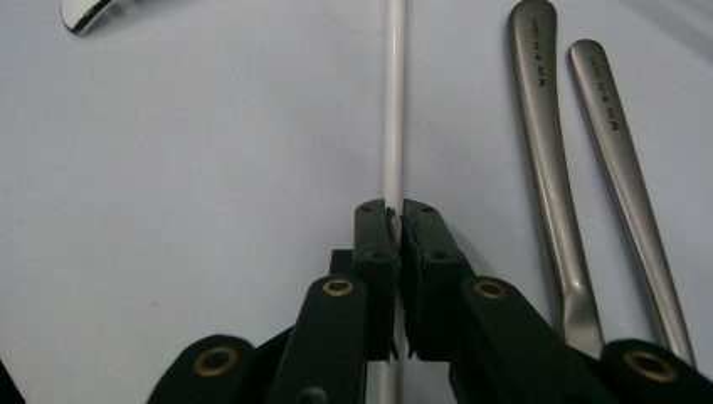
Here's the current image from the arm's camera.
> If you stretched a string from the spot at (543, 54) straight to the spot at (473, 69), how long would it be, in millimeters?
24
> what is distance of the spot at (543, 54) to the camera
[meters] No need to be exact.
0.12
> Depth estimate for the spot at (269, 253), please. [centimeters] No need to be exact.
11
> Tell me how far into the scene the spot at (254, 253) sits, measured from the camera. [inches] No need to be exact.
4
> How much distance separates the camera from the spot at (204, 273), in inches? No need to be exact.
4
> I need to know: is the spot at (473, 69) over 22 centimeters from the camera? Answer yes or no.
No.
